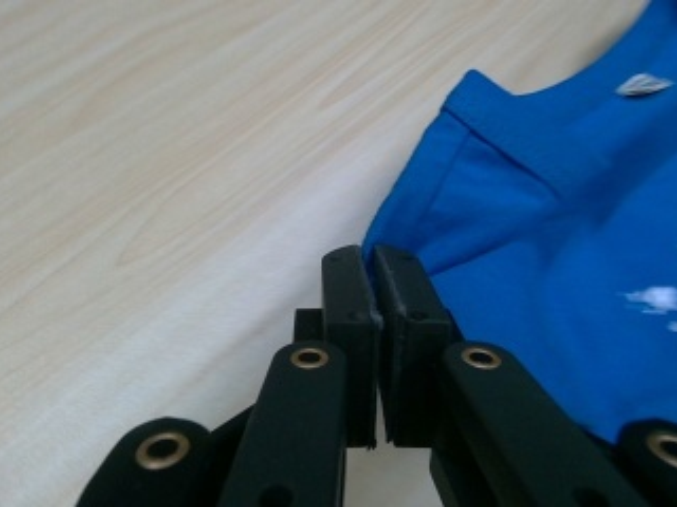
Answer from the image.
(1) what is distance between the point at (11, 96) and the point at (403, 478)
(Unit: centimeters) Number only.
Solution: 21.4
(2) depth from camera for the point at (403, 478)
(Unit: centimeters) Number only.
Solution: 12.4
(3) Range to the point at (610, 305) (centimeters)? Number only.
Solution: 13.8
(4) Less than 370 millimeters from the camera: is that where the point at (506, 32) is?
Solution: yes
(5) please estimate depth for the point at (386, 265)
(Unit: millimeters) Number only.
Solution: 96
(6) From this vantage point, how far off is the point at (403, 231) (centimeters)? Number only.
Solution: 12.9
